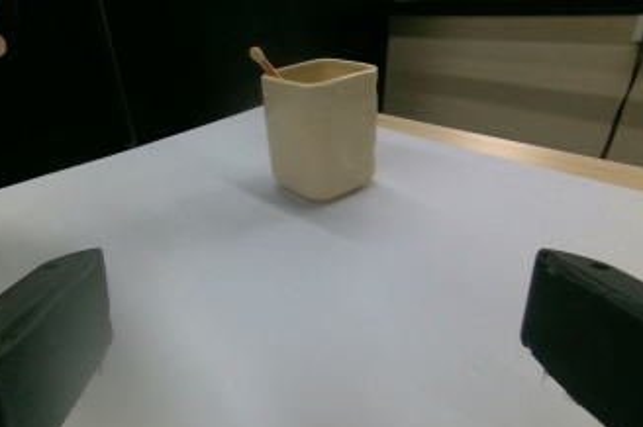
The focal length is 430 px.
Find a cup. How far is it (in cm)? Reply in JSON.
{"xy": [320, 128], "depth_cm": 35.1}
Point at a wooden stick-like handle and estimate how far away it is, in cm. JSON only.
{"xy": [263, 61], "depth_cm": 37.7}
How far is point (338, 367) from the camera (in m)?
0.235
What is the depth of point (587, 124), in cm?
125.3
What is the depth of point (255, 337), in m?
0.262
